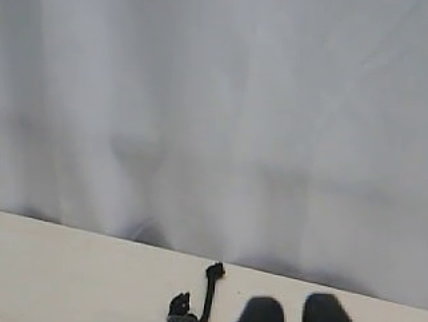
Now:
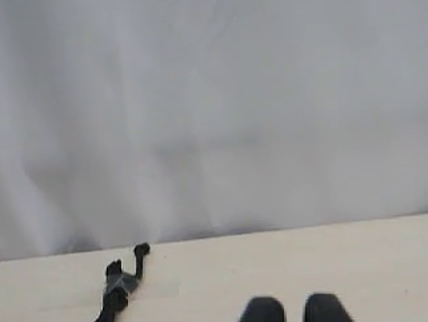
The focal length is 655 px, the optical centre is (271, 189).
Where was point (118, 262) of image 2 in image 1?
[186, 296]
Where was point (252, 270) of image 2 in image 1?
out of view
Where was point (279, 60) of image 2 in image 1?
out of view
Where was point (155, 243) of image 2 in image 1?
[229, 263]
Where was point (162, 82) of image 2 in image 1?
[290, 103]
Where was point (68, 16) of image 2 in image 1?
out of view
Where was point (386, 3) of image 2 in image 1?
out of view
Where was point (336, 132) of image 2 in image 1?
out of view
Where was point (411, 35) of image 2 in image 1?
out of view
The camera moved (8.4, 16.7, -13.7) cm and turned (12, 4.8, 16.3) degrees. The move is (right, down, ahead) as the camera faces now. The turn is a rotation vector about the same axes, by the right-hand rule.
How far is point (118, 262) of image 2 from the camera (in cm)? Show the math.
In image 1: (186, 296)
Lens distortion: small
With the camera's turn undone = (186, 296) rotated by (-12, -4.8, -16.3) degrees = (180, 475)
Parallax in y = 475 − 262 = 213 px
Pixels from centre = 475 − 189 = 286 px
Depth = (focal length × move down − pixels from centre × move ahead) ÷ parallax = (655 × 16.7 − 286 × (-13.7)) ÷ 213 = (10938.5 − (-3918.2)) ÷ 213 = 14856.7 ÷ 213 = 69.7 cm
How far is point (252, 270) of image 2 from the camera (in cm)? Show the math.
In image 1: out of view, so can't triangulate
Depth by eye ≈ 67.8 cm
